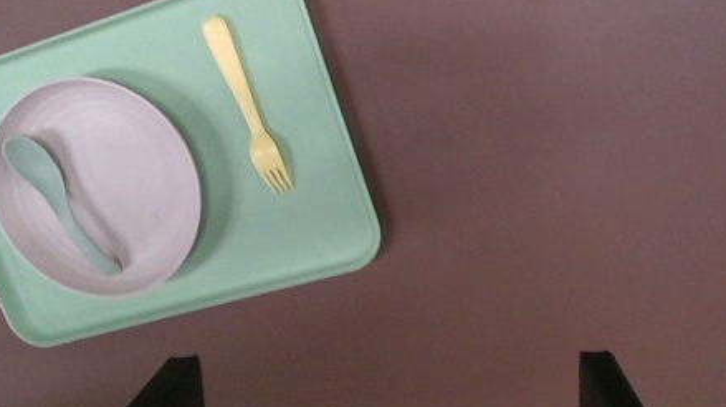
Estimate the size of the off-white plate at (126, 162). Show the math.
Actual size ≈ 19.7 cm
Opposite edges: (13, 105), (176, 269)
Size in pixels = √((176 − 13)² + (269 − 105)²) = 231 px
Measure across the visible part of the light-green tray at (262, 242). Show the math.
Actual size ≈ 26.8 cm
Opposite edges: (97, 21), (194, 308)
Size in pixels = √((194 − 97)² + (308 − 21)²) = 303 px
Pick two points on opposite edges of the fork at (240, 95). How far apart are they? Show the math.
Actual size ≈ 15.6 cm
Opposite edges: (209, 19), (280, 192)
Size in pixels = √((280 − 209)² + (192 − 19)²) = 187 px
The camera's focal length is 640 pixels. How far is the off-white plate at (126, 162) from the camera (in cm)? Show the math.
Distance from the camera = focal length × actual size / size in pixels = 640 × 19.7 / 231 = 54.6 cm
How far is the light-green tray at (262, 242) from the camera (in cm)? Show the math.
Distance from the camera = focal length × actual size / size in pixels = 640 × 26.8 / 303 = 56.6 cm
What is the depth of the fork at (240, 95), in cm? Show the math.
Distance from the camera = focal length × actual size / size in pixels = 640 × 15.6 / 187 = 53.4 cm
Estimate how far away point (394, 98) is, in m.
0.529
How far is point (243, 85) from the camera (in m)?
0.534
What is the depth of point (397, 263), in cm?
55.8
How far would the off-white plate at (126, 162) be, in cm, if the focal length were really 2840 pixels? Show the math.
Distance from the camera = focal length × actual size / size in pixels = 2840 × 19.7 / 231 = 242.2 cm
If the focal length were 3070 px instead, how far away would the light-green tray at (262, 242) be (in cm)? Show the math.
Distance from the camera = focal length × actual size / size in pixels = 3070 × 26.8 / 303 = 271.5 cm
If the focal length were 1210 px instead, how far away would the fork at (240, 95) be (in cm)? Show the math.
Distance from the camera = focal length × actual size / size in pixels = 1210 × 15.6 / 187 = 100.9 cm
